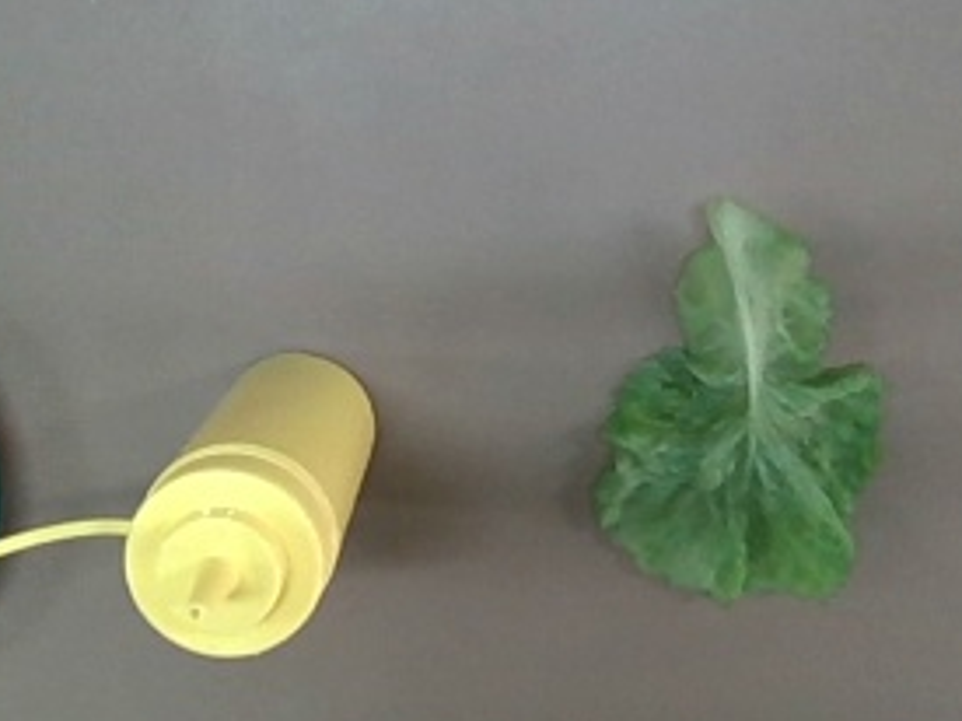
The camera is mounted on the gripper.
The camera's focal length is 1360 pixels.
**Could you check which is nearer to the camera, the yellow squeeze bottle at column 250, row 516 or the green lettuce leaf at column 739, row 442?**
the yellow squeeze bottle

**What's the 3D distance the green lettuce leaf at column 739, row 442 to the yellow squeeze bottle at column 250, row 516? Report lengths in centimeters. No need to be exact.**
23 centimeters

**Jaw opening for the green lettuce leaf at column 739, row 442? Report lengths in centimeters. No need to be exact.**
11 centimeters

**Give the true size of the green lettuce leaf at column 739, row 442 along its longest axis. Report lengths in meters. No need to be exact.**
0.16 meters

